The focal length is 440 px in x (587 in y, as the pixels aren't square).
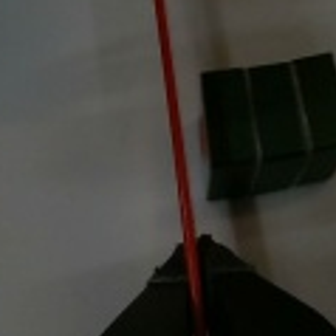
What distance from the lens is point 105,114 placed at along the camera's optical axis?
23.3 cm

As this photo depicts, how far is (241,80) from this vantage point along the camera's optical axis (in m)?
0.19

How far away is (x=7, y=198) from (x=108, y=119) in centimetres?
6.0

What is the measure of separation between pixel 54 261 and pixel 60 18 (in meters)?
0.11

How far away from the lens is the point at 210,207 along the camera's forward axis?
0.699ft

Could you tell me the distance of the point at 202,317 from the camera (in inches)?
4.29

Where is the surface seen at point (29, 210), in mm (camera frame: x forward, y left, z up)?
(220, 69, -16)

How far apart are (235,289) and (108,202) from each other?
0.12 metres

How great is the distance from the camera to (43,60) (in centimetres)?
24.6

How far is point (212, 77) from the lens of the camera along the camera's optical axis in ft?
0.62

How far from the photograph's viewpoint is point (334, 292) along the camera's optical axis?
0.20 m

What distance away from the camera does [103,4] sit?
0.835 ft

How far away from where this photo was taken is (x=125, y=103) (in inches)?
9.21

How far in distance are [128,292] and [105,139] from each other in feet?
0.20

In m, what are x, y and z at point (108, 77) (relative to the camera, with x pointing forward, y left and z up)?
(0.239, 0.032, 0.036)

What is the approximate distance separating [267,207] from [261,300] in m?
0.12

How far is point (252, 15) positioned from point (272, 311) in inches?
7.05

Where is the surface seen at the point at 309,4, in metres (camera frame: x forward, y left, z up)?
(0.244, -0.080, 0.069)
